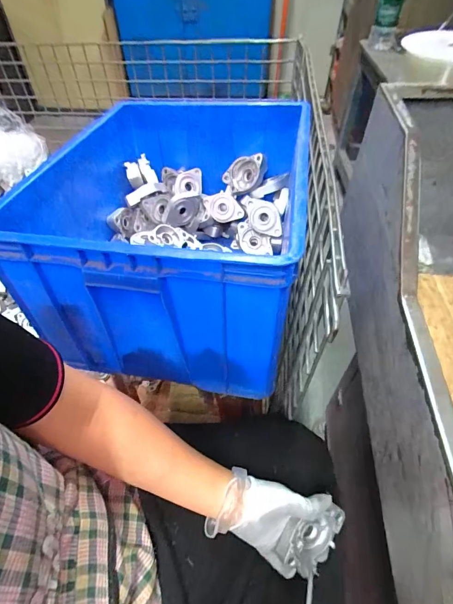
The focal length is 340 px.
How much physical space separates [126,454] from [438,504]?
29.2cm

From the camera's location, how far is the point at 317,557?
0.46m

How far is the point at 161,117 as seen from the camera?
76.0 cm

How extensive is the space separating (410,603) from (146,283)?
0.41 m

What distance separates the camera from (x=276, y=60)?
1030 millimetres

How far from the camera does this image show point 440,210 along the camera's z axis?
645mm

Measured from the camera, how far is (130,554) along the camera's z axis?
1.197 feet

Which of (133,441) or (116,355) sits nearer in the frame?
(133,441)

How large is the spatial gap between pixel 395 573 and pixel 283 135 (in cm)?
74.8

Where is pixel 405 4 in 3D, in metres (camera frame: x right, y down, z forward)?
(0.772, -1.290, 1.581)

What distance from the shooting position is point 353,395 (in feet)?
2.70

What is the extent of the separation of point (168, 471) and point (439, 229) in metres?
0.64

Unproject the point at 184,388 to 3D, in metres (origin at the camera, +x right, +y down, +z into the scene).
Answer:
(-0.137, 0.279, 1.094)

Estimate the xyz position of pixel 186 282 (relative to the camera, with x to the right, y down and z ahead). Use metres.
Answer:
(-0.048, -0.023, 0.400)

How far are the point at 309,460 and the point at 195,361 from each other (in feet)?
0.74

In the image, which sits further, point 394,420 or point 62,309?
point 62,309

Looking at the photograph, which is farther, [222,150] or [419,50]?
[419,50]

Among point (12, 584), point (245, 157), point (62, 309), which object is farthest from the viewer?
point (245, 157)

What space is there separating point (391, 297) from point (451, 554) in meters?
0.24

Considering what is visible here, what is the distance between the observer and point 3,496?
0.684ft

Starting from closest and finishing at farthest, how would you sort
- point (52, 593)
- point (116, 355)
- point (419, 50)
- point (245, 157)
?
1. point (52, 593)
2. point (116, 355)
3. point (245, 157)
4. point (419, 50)

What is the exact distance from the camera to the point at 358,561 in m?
0.66

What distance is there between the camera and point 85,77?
1.08 meters
